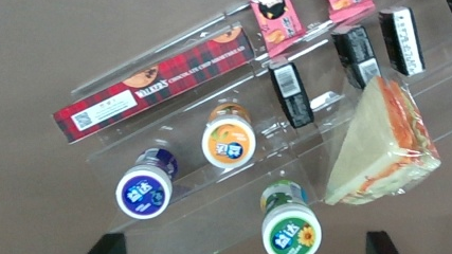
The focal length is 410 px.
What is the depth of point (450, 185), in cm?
64.1
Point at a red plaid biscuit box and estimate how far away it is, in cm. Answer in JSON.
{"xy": [154, 92], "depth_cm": 46.5}
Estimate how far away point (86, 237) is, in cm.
60.6
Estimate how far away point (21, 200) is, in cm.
58.8
